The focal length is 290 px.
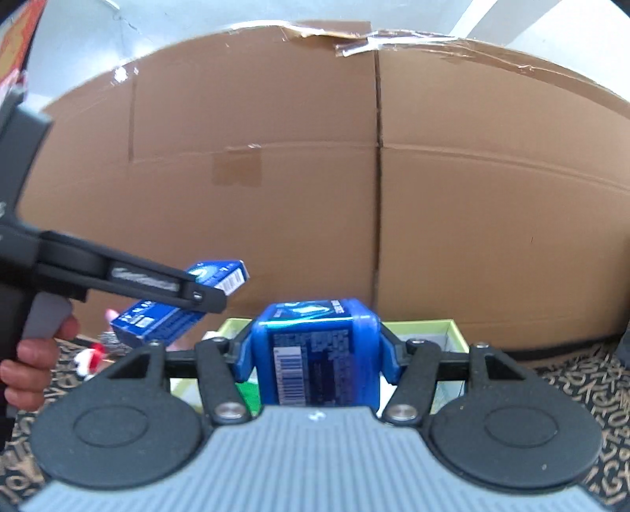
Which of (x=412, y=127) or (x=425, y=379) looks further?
(x=412, y=127)

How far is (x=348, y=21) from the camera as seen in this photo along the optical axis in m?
0.272

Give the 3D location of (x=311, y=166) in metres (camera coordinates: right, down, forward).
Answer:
(-0.006, -0.102, 0.324)

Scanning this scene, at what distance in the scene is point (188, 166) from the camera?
13.20 inches

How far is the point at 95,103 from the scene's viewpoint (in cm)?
32.3

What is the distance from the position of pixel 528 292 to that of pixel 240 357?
0.378 m

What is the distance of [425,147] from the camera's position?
0.296 metres

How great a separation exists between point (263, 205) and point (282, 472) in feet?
1.051

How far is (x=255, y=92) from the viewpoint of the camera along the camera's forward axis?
1.006 ft

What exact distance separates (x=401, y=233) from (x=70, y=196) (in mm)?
527

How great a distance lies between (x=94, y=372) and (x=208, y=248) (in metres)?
0.261

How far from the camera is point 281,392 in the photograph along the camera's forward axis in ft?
0.332

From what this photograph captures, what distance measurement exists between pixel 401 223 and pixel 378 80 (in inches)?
6.67

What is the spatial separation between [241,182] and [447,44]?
1.017 ft

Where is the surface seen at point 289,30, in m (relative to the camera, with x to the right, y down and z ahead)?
(-0.033, -0.278, 0.283)

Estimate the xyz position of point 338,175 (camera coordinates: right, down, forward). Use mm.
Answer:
(25, -91, 324)

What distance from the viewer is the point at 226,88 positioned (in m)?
0.308

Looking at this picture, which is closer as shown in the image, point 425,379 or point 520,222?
point 425,379

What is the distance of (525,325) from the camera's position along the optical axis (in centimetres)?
32.3

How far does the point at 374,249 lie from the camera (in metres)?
0.342
